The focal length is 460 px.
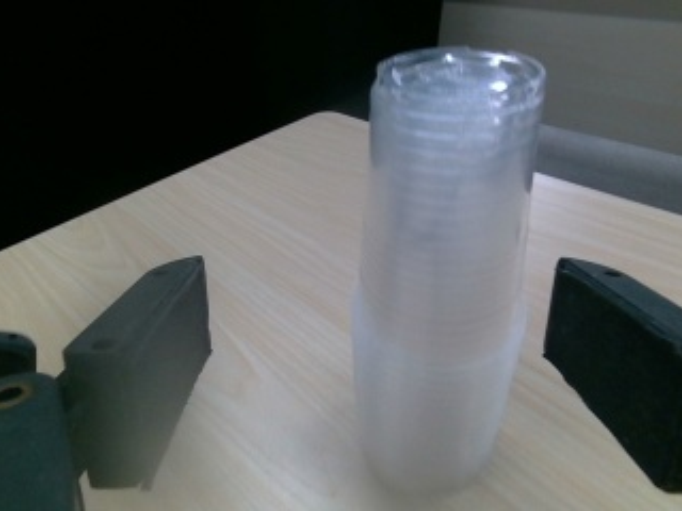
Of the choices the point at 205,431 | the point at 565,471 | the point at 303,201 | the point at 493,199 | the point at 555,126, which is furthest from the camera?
the point at 555,126

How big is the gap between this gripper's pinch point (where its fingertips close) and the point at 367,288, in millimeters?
70

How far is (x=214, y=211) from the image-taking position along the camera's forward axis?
44.2cm

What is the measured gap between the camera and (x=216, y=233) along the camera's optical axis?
0.413 meters

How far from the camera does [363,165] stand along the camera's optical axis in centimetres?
49.8

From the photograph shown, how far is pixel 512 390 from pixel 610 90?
1394mm

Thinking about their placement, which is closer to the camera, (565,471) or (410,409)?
(410,409)

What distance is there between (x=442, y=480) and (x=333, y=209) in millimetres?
267

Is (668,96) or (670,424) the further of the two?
(668,96)

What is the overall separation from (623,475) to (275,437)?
0.173 metres

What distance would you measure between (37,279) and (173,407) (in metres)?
0.370

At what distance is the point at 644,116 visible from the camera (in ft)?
4.322

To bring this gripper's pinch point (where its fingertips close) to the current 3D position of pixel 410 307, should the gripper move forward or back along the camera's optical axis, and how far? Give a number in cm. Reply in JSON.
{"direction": "forward", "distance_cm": 5.0}

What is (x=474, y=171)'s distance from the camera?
0.131m

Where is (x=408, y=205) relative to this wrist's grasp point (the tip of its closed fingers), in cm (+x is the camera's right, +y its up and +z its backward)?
(1.3, 2.2, -3.0)

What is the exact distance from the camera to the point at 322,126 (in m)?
0.591

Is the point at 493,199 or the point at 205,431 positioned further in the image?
the point at 205,431

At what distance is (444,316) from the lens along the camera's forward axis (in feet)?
0.515

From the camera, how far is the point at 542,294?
0.325 metres

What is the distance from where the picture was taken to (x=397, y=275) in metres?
0.161

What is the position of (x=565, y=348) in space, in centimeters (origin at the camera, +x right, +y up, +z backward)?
(4.5, -1.9, -9.3)

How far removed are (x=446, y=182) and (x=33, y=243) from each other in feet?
1.392

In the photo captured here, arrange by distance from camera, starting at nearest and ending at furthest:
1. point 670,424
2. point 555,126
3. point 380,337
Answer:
point 670,424, point 380,337, point 555,126

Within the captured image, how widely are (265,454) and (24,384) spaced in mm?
202

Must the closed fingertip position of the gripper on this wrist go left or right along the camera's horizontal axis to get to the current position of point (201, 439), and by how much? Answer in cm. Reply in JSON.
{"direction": "left", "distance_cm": 8.4}

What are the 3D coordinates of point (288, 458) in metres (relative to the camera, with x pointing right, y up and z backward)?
(-0.027, -0.106, -0.240)

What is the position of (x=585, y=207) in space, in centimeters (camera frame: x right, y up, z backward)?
(21.4, 4.2, -40.7)
